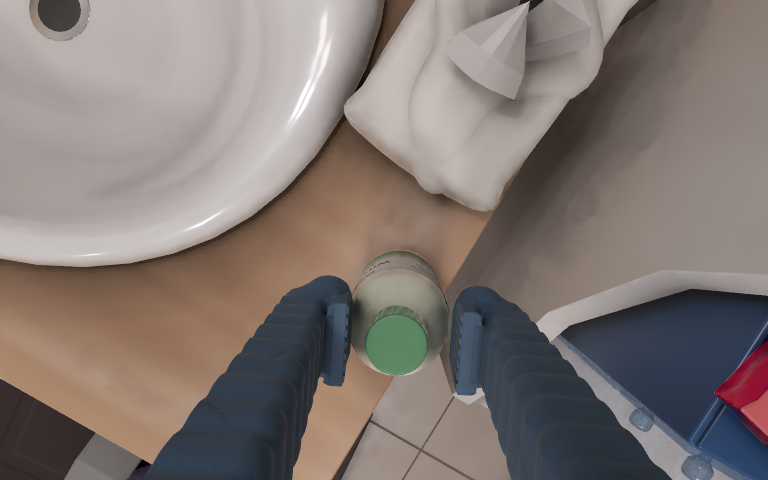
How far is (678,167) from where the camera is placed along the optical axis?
0.31 meters

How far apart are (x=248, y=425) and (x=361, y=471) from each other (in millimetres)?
1240

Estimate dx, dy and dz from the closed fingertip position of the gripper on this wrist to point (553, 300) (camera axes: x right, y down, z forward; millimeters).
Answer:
(95, -8, 73)

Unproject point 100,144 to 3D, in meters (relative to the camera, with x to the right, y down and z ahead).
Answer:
(-0.236, -0.080, 0.507)

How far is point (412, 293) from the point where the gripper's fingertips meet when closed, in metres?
0.02

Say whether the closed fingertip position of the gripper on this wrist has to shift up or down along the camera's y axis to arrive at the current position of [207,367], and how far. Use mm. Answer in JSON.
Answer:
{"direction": "down", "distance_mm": 46}

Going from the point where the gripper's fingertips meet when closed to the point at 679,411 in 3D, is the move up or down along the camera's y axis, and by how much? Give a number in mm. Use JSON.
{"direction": "down", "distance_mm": 23}

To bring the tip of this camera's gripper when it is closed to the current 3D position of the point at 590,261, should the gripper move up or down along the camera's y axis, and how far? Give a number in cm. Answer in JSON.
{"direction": "up", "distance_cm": 3.3}

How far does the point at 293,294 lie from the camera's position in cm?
28.6

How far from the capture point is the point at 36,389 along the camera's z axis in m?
0.44

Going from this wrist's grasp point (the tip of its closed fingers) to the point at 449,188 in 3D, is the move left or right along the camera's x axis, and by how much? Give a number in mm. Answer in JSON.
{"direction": "right", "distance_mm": 31}

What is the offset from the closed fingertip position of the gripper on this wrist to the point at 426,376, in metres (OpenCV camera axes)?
(0.080, 0.240, 0.972)

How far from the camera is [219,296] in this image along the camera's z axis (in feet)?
1.42

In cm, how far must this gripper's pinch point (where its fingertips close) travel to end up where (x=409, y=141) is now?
12.2

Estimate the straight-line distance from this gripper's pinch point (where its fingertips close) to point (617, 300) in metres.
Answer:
0.11

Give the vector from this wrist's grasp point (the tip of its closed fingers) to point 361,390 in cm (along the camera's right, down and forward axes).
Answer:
(-2.5, 6.3, 13.7)

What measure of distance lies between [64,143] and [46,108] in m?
0.04

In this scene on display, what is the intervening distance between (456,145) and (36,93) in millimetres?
390

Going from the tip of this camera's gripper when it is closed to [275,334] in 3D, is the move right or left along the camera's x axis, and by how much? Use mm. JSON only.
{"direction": "left", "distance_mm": 47}

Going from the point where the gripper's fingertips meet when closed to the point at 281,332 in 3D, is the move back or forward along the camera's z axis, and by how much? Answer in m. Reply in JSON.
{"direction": "back", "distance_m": 0.083}
